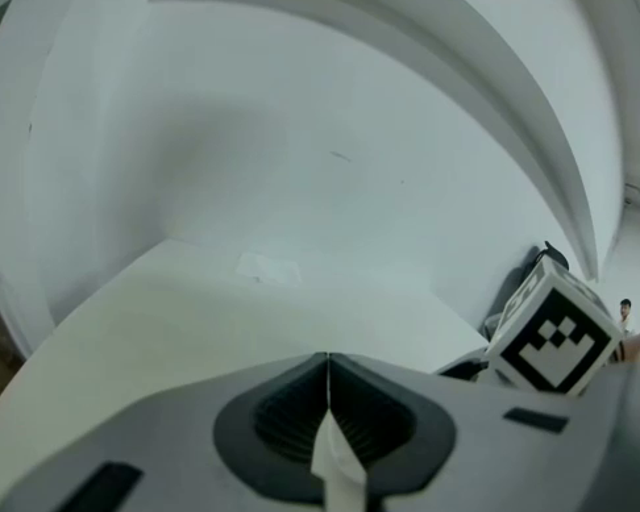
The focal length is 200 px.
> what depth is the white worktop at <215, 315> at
Close to 10.1 inches.
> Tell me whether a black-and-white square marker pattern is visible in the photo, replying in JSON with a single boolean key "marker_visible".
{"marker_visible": true}
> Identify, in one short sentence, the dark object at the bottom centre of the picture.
It is the pair of black, ribbed fingers of the gripper.
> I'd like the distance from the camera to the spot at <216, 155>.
13.7 inches or so.
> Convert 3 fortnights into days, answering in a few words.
42 days.
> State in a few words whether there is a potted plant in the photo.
No, there isn't.
